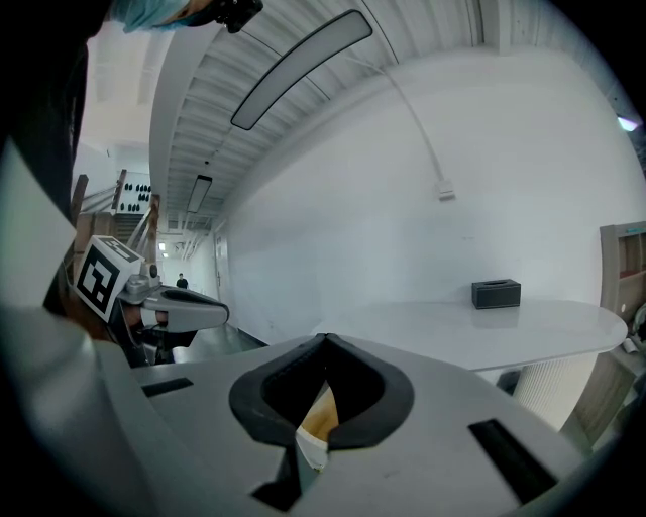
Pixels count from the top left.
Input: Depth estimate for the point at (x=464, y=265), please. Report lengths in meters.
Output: 0.619
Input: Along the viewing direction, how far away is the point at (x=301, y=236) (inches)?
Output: 51.3
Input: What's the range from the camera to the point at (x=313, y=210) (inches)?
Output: 47.7
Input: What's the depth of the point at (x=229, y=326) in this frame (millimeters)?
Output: 2639
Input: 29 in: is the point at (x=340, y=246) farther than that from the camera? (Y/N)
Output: Y
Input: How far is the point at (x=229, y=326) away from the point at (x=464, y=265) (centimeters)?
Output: 358.8
